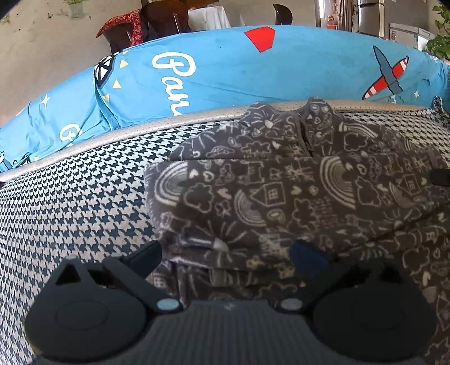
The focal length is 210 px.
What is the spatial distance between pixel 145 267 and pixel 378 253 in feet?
0.604

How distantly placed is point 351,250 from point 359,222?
0.103 ft

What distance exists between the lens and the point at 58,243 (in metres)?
0.220

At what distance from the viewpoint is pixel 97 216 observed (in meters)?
0.245

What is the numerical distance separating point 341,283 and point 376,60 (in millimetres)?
488

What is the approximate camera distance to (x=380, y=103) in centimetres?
34.3

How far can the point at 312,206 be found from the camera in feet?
0.638

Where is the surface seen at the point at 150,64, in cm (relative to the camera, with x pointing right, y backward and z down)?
(-15.1, -32.2, -24.4)

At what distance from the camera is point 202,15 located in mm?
1228

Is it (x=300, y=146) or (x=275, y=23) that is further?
(x=275, y=23)

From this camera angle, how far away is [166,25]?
3.251 ft

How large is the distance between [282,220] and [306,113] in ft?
0.667

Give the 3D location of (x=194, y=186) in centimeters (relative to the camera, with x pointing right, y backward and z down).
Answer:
(-3.5, -21.0, -0.7)

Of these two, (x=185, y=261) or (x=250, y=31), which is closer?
(x=185, y=261)

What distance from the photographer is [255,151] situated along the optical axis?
25.5 cm

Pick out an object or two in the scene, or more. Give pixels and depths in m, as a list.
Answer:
- black-and-white houndstooth sofa seat (78,202): 0.266 m
- blue printed cover (224,75): 0.341 m
- grey fleece garment (295,191): 0.205 m

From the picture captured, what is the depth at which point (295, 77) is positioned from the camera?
340 mm
